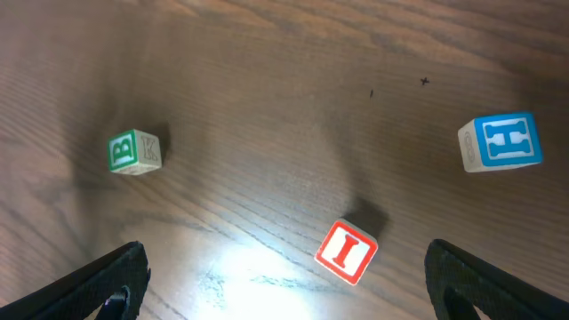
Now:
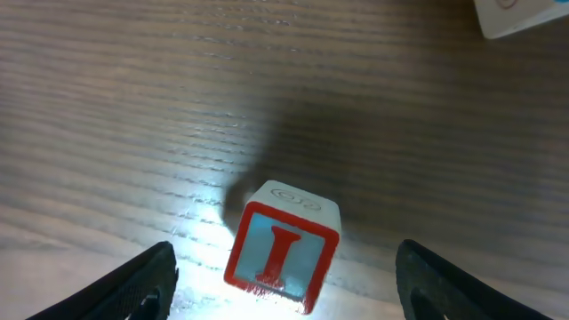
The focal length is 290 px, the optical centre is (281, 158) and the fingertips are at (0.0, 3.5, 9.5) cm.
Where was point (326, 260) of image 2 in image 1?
[368, 258]
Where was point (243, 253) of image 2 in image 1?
[328, 246]
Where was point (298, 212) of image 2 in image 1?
[359, 231]
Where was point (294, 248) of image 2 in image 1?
[354, 248]
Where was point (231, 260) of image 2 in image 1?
[321, 248]
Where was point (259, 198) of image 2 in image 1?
[340, 221]
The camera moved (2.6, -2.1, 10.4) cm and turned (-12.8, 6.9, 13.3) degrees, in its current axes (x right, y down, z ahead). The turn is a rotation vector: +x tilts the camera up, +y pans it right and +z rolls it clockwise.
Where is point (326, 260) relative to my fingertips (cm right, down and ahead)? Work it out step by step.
In image 1: (368, 258)
Lens distortion: small
With the camera's turn undone = (368, 258) rotated by (12.8, -6.9, -13.3) degrees = (340, 171)
Parallax in y = 171 - 260 = -89 px
Pixels from centre = 171 - 158 = 13 px
Depth = (focal length * move down - pixels from centre * move ahead) / parallax = (290 * (-2.1) - 13 * 10.4) / (-89) = (-609 - 135.2) / (-89) = -744.2 / (-89) = 8.4 cm
Right of the camera = (x - centre x) * depth / focal length = (326 - 281) * 8.4 / 290 = 1.3 cm
Down from the camera = (y - centre y) * depth / focal length = (260 - 158) * 8.4 / 290 = 3.0 cm
Offset = (right, down, depth) - fingertips = (1.3, 3.0, 8.4) - (0.0, 3.5, 9.5) = (1.3, -0.5, -1.1) cm
Between the fingers? yes
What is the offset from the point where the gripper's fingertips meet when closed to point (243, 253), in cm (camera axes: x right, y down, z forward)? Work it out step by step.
In image 1: (328, 246)
Lens distortion: small
With the camera's turn undone = (328, 246) rotated by (12.8, -6.9, -13.3) degrees = (302, 170)
Parallax in y = 170 - 253 = -83 px
Pixels from centre = 170 - 158 = 12 px
Depth = (focal length * move down - pixels from centre * move ahead) / parallax = (290 * (-2.1) - 12 * 10.4) / (-83) = (-609 - 124.8) / (-83) = -733.8 / (-83) = 8.8 cm
Right of the camera = (x - centre x) * depth / focal length = (243 - 281) * 8.8 / 290 = -1.2 cm
Down from the camera = (y - centre y) * depth / focal length = (253 - 158) * 8.8 / 290 = 2.9 cm
Offset = (right, down, depth) - fingertips = (-1.2, 2.9, 8.8) - (0.0, 3.5, 9.5) = (-1.2, -0.6, -0.7) cm
Between the fingers? yes
